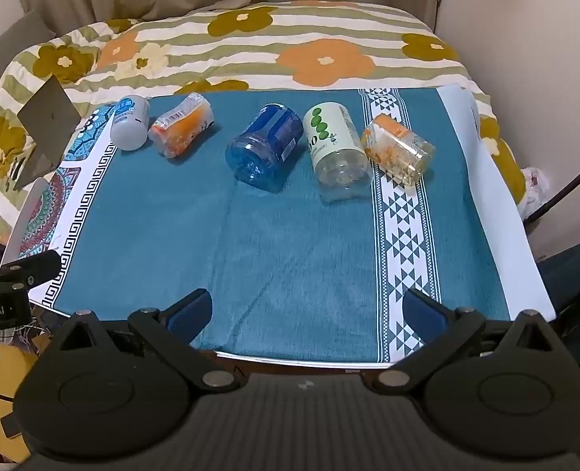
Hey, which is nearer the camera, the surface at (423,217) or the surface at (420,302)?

The surface at (420,302).

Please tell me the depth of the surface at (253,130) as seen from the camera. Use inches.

12.5 inches.

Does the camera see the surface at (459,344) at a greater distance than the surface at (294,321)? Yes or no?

No.

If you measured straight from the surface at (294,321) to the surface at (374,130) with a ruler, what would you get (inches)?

9.1 inches.

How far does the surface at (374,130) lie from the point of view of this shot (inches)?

12.6 inches.

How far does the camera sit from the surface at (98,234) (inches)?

13.2 inches.

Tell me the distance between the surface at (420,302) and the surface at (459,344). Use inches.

1.9 inches.

